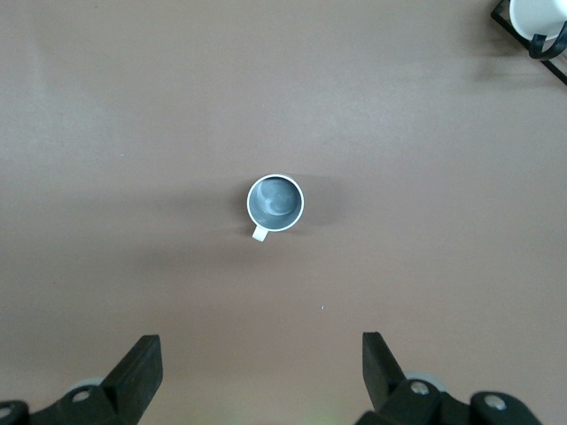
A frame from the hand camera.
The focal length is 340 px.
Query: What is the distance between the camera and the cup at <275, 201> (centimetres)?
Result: Around 58.6cm.
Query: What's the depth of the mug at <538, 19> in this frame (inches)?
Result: Close to 17.6in.
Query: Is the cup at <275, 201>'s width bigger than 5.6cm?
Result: yes
